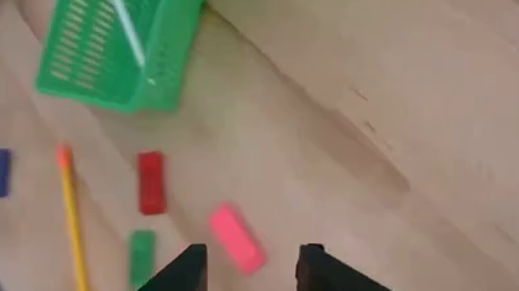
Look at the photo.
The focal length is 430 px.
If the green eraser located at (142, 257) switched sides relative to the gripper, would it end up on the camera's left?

no

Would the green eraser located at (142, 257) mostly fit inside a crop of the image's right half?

no

